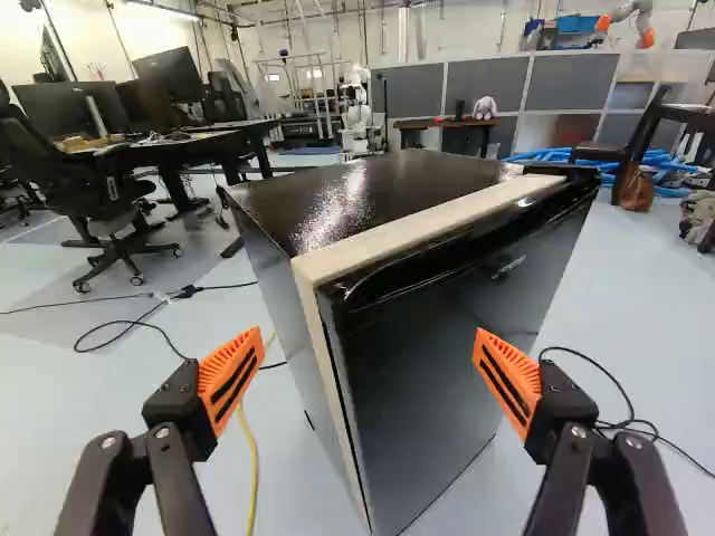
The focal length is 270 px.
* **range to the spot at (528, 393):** 0.120 meters.
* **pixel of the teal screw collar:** No teal screw collar in this image.
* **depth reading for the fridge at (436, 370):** 0.348 meters.
